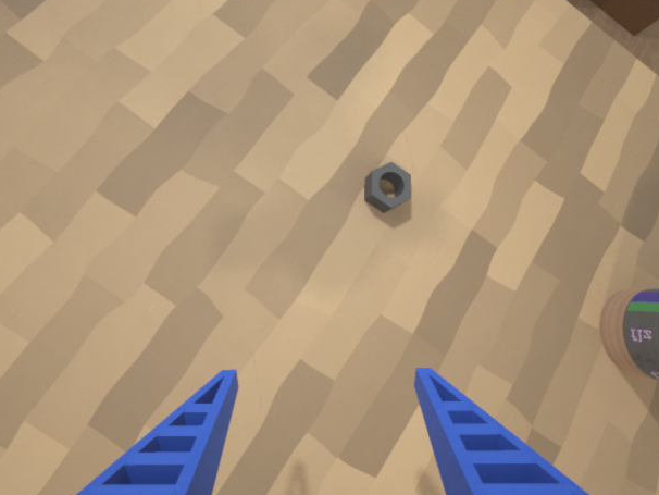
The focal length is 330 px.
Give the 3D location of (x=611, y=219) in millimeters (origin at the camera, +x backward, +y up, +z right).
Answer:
(-254, 21, 208)

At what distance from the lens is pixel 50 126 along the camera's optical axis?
0.18m

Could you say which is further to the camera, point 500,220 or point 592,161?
point 592,161

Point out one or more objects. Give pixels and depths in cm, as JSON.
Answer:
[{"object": "nut", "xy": [397, 182], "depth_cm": 21.1}]

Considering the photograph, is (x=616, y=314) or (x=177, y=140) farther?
(x=616, y=314)

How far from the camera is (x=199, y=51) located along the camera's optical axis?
0.20m

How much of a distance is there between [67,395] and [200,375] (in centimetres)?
6.4

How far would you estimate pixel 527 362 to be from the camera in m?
0.22

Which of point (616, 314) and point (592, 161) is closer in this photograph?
point (616, 314)

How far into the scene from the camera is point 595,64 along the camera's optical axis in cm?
27.4

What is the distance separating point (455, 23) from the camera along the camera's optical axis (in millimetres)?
249

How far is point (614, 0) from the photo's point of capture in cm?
153.6

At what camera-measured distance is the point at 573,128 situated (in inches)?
10.19

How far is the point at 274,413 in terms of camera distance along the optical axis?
0.18 meters

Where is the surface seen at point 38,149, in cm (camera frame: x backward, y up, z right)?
(-17.4, 5.4, -16.0)

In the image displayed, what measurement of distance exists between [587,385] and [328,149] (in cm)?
23.2

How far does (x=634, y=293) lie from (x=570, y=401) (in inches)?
3.36

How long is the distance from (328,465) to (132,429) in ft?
0.35
